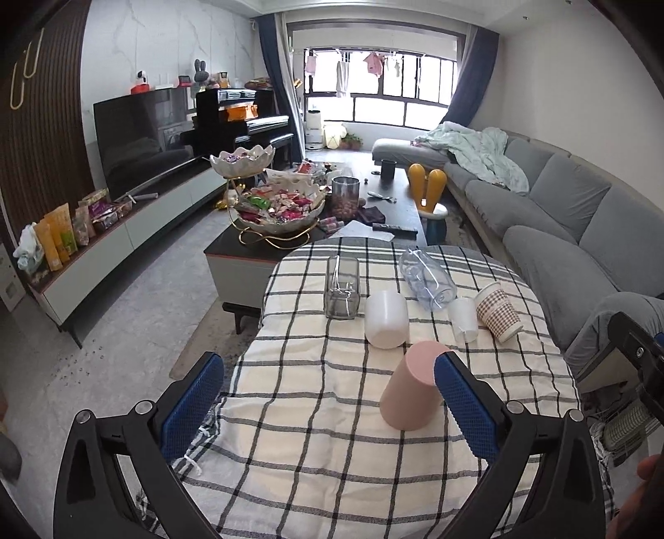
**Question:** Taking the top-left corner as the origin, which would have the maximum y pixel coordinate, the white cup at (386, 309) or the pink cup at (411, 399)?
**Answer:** the pink cup

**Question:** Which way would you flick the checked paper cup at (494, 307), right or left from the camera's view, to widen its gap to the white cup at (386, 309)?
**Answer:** right

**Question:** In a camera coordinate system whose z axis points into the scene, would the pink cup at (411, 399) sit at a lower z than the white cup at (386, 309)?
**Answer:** yes

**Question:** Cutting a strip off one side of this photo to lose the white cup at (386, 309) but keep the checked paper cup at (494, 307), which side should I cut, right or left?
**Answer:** left

